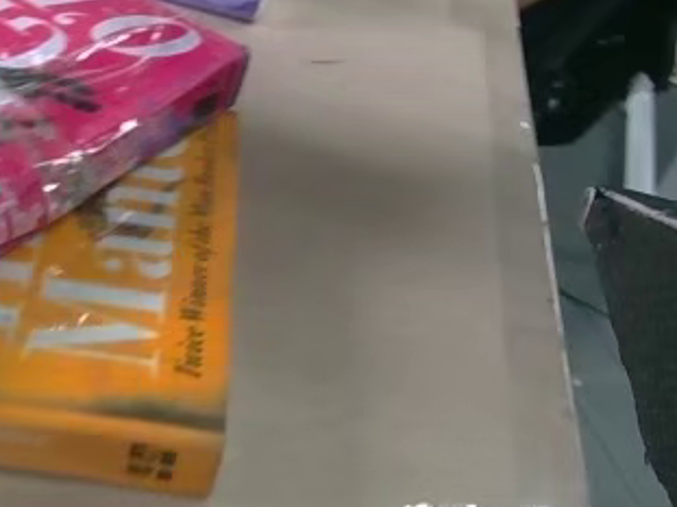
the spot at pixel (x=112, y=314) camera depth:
9.0 inches
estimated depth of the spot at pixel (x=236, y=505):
8.8 inches
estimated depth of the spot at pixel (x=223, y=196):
11.0 inches
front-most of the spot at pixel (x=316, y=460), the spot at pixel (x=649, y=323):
the spot at pixel (x=649, y=323)
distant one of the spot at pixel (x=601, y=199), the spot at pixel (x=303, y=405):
the spot at pixel (x=303, y=405)
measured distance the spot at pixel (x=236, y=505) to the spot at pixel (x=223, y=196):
4.0 inches
